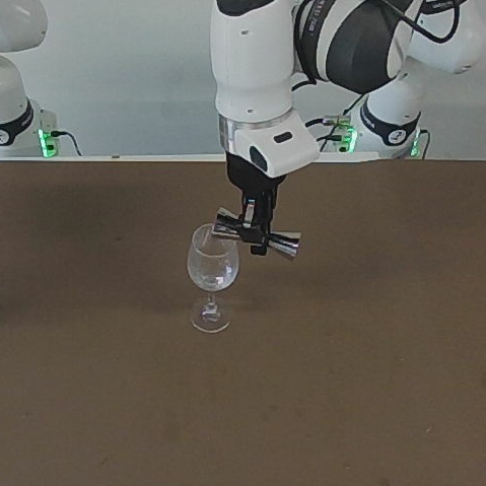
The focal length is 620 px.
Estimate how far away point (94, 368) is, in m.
0.97
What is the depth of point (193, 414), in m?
0.94
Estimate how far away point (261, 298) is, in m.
1.06
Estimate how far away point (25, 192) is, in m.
1.19
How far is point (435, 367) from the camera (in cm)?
98.4
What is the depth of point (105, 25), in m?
1.68
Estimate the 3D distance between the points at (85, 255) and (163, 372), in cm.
27.4
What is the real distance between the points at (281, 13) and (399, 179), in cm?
69.3
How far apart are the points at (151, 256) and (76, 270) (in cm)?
13.4
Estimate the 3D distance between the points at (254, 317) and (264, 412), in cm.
16.9
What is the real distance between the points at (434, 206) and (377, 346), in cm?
33.9
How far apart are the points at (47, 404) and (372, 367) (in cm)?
51.0
